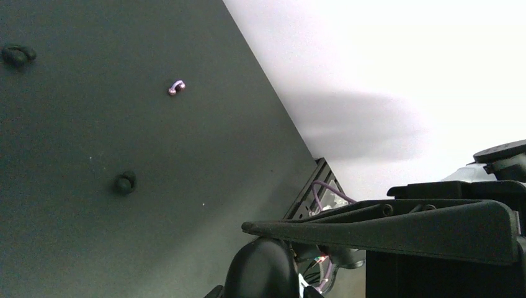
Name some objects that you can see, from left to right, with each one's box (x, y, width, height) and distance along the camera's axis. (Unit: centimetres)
- black rounded object: [1, 44, 36, 23], 26.6 cm
- black rounded object: [115, 171, 21, 24], 30.4 cm

